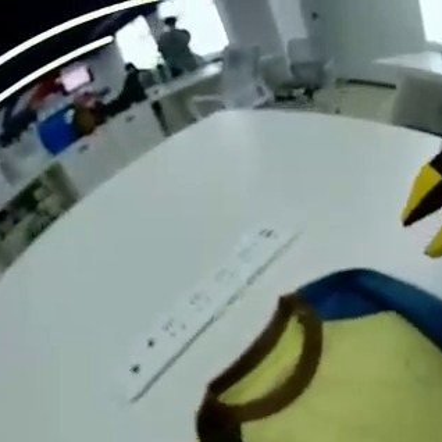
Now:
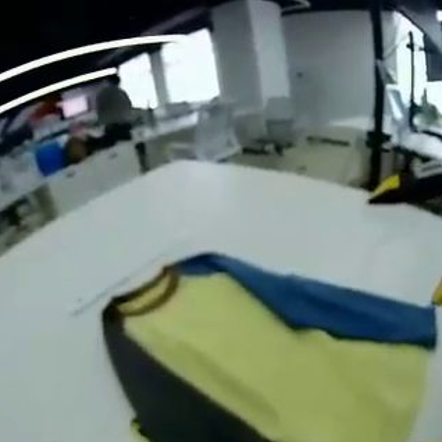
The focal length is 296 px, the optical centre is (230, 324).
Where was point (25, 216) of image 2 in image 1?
[43, 198]
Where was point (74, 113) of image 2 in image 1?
[76, 86]
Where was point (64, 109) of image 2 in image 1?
[65, 84]
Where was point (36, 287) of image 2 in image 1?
[58, 329]
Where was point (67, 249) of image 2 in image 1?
[93, 256]
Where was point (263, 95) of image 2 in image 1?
[282, 38]
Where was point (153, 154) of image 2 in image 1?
[172, 112]
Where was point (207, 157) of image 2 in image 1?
[240, 107]
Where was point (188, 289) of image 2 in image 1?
[339, 353]
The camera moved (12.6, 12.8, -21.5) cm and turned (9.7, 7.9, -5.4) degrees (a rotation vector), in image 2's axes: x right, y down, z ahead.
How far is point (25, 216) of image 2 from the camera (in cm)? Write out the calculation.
In image 1: (43, 198)
Lens distortion: too large to triangulate
Depth by eye ≈ 341.5 cm
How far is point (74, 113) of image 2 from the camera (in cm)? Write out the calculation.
In image 1: (76, 86)
Lens distortion: too large to triangulate
Depth by eye ≈ 336.7 cm
